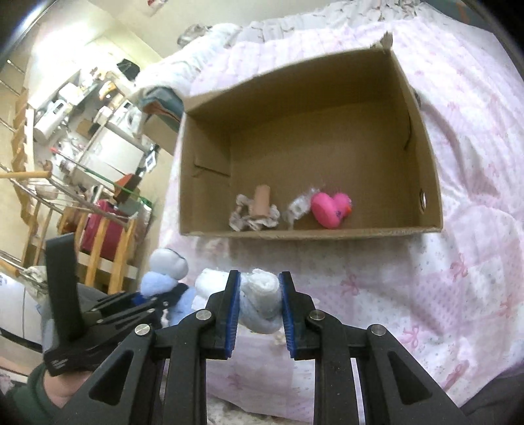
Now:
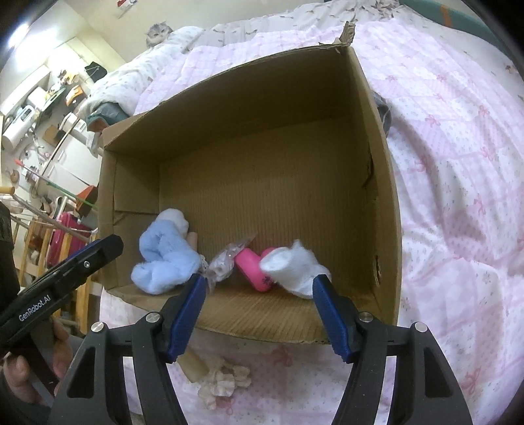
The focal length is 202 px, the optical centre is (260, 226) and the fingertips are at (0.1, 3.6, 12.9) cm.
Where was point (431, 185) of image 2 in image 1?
[455, 154]
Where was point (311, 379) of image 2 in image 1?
[375, 305]
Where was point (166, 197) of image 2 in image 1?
[237, 160]
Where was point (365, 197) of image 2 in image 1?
[406, 156]
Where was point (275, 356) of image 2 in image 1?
[343, 287]
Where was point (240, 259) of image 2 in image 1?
[317, 199]
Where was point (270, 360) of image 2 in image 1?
[338, 292]
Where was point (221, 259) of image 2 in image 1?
[299, 202]
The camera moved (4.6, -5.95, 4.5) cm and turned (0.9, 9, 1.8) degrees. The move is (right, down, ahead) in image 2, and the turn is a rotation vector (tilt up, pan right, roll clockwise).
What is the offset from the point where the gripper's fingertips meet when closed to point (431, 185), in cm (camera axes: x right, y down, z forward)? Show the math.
In image 1: (455, 154)
Lens distortion: too large to triangulate
Estimated depth ≈ 16.2 cm
Right of the camera ≈ 19.2 cm
Down from the camera ≈ -4.6 cm
Offset = (right, down, depth) - fingertips = (19.2, -4.6, 16.2) - (0.1, 3.6, 12.9) = (19.1, -8.2, 3.3) cm
If I closed now, would that point be between the fingertips? no
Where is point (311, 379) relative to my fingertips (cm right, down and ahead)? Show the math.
In image 1: (375, 305)
Lens distortion: too large to triangulate
Estimated depth ≈ 14.2 cm
Right of the camera ≈ 4.7 cm
Down from the camera ≈ 14.0 cm
Offset = (right, down, depth) - fingertips = (4.7, 14.0, 14.2) - (0.1, 3.6, 12.9) = (4.6, 10.4, 1.3) cm
If I closed now, would that point be between the fingertips? no
